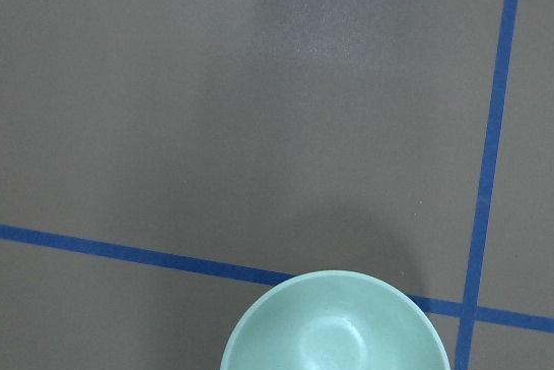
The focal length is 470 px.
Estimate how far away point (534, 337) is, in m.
0.326
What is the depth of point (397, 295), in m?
0.276
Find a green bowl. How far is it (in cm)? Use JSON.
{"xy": [336, 334], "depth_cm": 32.2}
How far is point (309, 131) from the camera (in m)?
0.340
